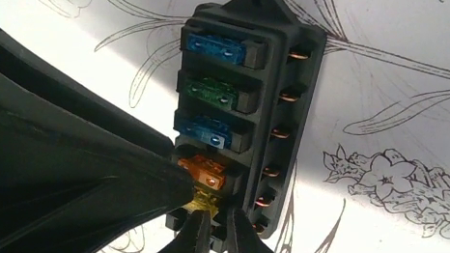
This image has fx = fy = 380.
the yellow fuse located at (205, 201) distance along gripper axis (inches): 0.3
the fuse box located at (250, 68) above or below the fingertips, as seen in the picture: above
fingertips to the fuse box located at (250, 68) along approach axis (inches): 0.8
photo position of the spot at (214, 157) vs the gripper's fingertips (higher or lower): higher
